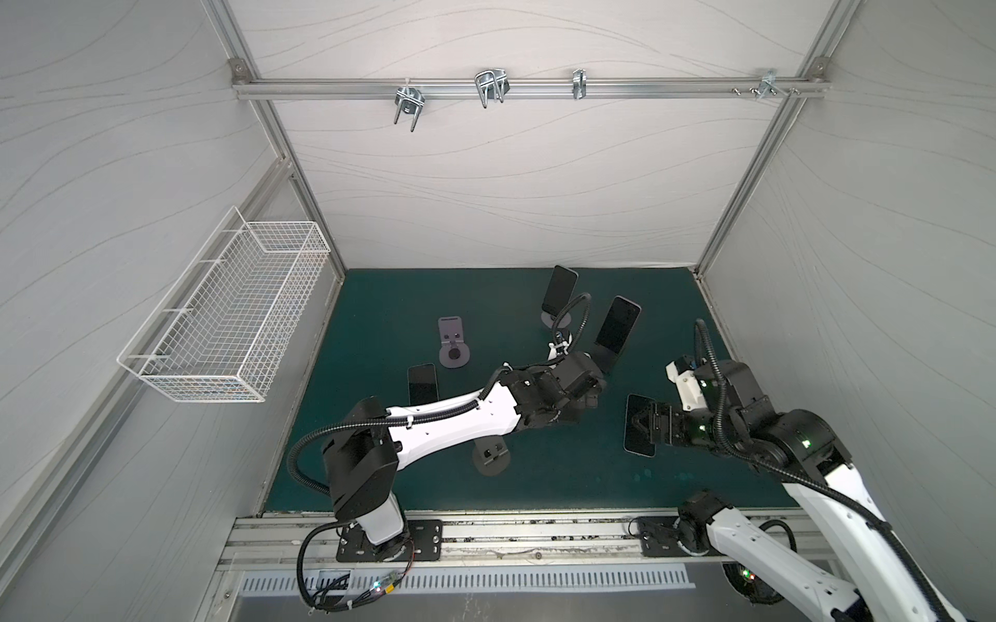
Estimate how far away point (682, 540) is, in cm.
73.5
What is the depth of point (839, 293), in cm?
76.2
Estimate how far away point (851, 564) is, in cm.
42.8
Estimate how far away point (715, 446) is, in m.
0.552
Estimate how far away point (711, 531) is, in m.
0.632
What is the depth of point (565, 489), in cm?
82.5
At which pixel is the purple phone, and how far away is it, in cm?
(615, 333), 98.0 cm
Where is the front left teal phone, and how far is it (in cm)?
(637, 424), 66.5 cm
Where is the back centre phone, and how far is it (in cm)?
(562, 283), 101.3 cm
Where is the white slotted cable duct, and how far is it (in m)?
(551, 579), 0.716 m
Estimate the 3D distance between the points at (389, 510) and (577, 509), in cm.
41.5
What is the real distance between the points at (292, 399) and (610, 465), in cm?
81.4
